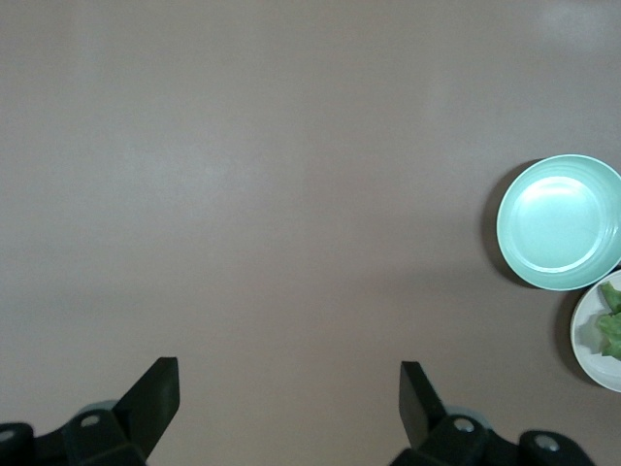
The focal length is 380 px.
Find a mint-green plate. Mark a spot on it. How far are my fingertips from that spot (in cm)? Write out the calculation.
Where the fingertips would meet: at (289, 379), depth ≈ 16.4 cm
Mint-green plate: at (559, 213), depth ≈ 55.9 cm
Ahead = object depth - fingertip depth = 55.9 - 16.4 = 39.5 cm
Right of the fingertips ≈ 37.8 cm
Down from the fingertips ≈ -9.8 cm
Distance = √(ahead² + right² + down²) = √(39.5² + 37.8² + (-9.8)²) = 55.5 cm
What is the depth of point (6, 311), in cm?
59.5
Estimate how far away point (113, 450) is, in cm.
8.9
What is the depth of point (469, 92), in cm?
54.8
